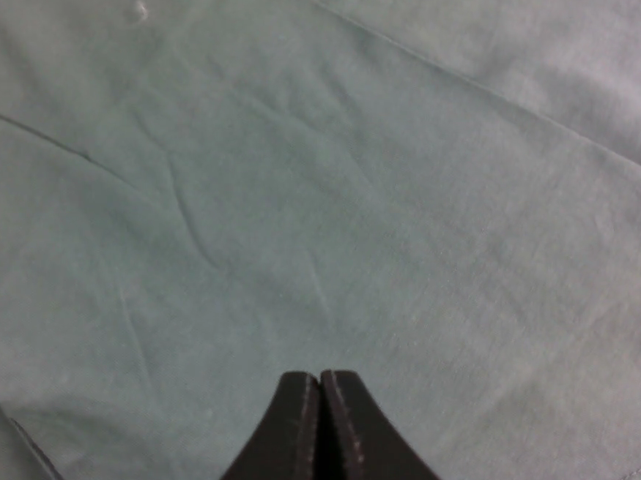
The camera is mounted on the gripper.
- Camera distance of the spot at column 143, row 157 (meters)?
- 0.248 meters
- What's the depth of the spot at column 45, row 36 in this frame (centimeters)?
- 26.7 centimeters
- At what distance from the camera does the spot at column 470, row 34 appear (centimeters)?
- 26.1 centimeters
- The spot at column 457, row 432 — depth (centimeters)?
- 21.7 centimeters
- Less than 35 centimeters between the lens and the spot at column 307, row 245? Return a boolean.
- true
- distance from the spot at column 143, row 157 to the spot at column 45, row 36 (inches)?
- 2.8 inches
